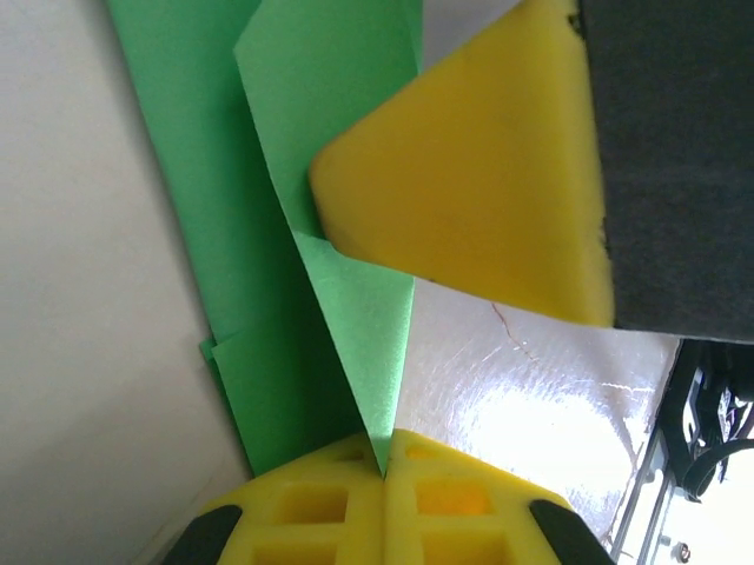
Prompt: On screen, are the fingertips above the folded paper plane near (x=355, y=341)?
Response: no

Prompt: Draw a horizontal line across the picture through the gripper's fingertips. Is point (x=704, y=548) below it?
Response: yes

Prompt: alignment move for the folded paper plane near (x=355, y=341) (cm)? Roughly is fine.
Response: left by 1 centimeter, up by 3 centimeters

